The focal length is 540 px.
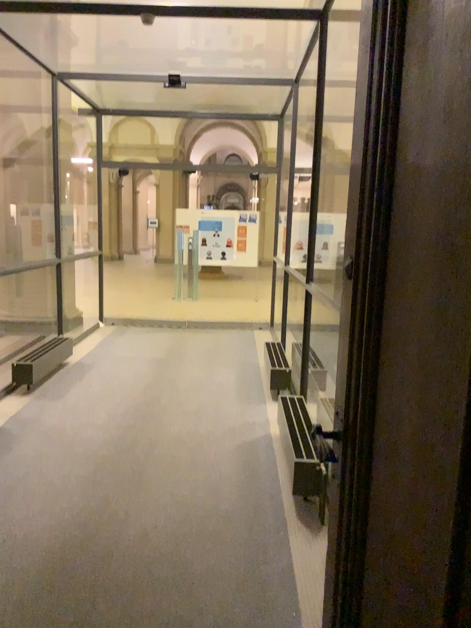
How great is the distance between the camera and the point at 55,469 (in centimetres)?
349

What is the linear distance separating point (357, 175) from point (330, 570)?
3.62 ft

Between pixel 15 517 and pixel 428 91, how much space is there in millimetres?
2913

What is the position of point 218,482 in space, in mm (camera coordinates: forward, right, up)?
(3426, -109, -1066)

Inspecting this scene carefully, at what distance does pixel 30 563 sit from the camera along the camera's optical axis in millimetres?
2545

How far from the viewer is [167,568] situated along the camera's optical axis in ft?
8.36

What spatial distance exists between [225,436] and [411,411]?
3277 millimetres

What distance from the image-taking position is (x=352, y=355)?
52.6 inches

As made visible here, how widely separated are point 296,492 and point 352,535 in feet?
6.32

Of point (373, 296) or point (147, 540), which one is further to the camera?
point (147, 540)

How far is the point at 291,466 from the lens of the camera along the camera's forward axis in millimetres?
3290

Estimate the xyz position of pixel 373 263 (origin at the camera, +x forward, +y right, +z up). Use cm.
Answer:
(118, 30, 11)

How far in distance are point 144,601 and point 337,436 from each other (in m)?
1.41

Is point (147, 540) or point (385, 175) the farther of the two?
point (147, 540)

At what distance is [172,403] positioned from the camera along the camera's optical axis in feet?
15.7

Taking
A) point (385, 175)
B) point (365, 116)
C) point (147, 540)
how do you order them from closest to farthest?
point (385, 175), point (365, 116), point (147, 540)

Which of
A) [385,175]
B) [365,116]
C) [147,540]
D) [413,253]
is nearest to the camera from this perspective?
[413,253]

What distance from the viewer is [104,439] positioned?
3.99 meters

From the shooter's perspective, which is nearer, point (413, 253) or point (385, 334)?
point (413, 253)

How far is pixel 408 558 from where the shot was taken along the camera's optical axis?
99 centimetres

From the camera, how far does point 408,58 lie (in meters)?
1.04

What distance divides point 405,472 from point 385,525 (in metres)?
0.17

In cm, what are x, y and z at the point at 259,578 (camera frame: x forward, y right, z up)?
(249, 11, -122)
